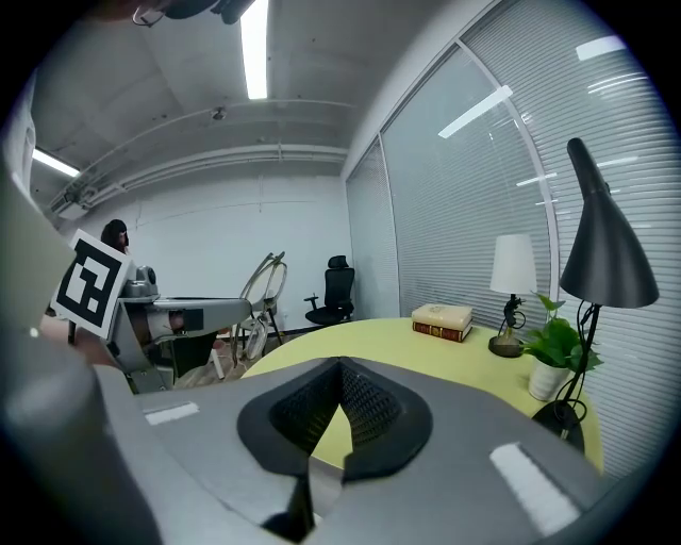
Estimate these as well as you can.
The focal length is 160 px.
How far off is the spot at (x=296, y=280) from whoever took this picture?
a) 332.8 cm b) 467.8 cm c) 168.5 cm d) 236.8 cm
d) 236.8 cm
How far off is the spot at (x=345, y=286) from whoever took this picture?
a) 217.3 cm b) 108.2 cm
a) 217.3 cm
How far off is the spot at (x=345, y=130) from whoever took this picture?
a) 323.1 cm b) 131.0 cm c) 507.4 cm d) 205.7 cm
d) 205.7 cm
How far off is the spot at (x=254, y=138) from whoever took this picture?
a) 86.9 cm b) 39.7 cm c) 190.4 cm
c) 190.4 cm
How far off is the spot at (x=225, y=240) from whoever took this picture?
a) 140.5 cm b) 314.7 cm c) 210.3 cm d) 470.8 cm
c) 210.3 cm
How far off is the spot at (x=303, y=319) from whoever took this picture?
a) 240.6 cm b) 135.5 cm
a) 240.6 cm
